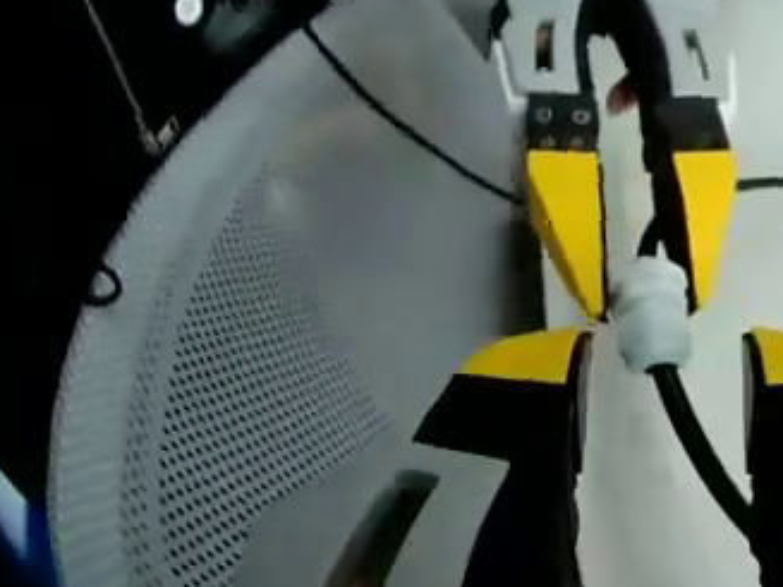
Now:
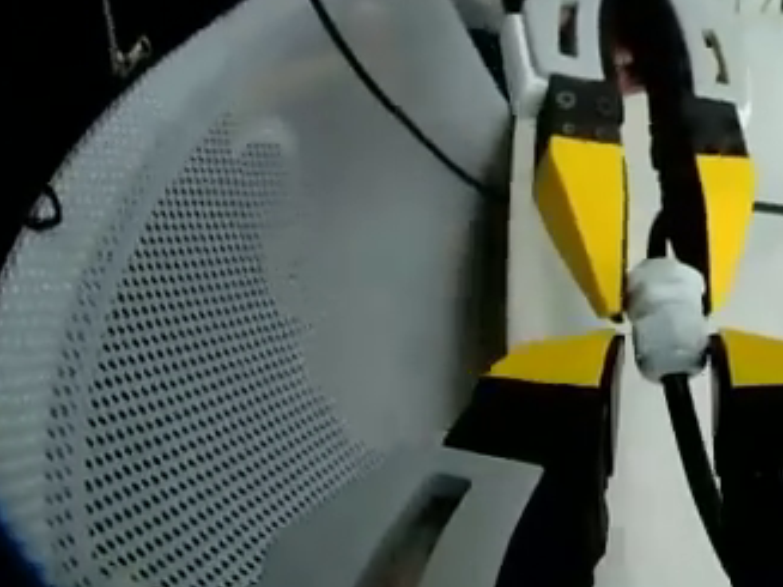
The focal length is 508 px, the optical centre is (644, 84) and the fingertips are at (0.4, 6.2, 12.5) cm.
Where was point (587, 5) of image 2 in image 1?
[564, 22]
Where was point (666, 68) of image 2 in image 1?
[646, 72]
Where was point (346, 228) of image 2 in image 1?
[381, 255]
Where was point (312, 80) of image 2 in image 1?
[332, 123]
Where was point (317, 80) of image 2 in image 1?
[337, 122]
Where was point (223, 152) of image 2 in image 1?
[259, 205]
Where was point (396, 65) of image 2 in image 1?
[411, 96]
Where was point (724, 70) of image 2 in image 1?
[705, 66]
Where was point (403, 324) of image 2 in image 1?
[445, 333]
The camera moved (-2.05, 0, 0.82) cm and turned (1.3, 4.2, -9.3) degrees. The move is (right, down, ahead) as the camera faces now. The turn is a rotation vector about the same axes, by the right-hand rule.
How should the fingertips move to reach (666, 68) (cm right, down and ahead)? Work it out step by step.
In image 1: (646, 72)
Lens distortion: small
Corrected for the turn = (646, 72) rotated by (-1.3, -4.2, 9.3) degrees = (610, 81)
Parallax in x = 610 - 666 = -56 px
Pixels from centre = 610 - 644 = -34 px
Depth = (focal length * move right - pixels from centre * move ahead) / parallax = (508 * (-2.05) - (-34) * 0.82) / (-56) = (-1041.4 - (-27.88)) / (-56) = -1013.52 / (-56) = 18.1 cm
Right of the camera = (x - centre x) * depth / focal length = (666 - 644) * 18.1 / 508 = 0.8 cm
Down from the camera = (y - centre y) * depth / focal length = (68 - 84) * 18.1 / 508 = -0.6 cm
From the fingertips = (right, down, depth) - fingertips = (0.8, -0.6, 18.1) - (0.4, 6.2, 12.5) = (0.4, -6.8, 5.6) cm
Is that point where the fingertips would close? no
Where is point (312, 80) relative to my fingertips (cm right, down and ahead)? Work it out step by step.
In image 1: (332, 123)
Lens distortion: significant, but it mostly cancels in the depth
Corrected for the turn = (332, 123) rotated by (-1.3, -4.2, 9.3) degrees = (275, 80)
Parallax in x = 275 - 312 = -37 px
Pixels from centre = 275 - 644 = -369 px
Depth = (focal length * move right - pixels from centre * move ahead) / parallax = (508 * (-2.05) - (-369) * 0.82) / (-37) = (-1041.4 - (-302.58)) / (-37) = -738.82 / (-37) = 20.0 cm
Right of the camera ~ -15.5 cm
Down from the camera ~ -0.2 cm
From the fingertips = (right, down, depth) - fingertips = (-15.5, -0.2, 20.0) - (0.4, 6.2, 12.5) = (-15.9, -6.4, 7.5) cm
Is that point where the fingertips would close? no
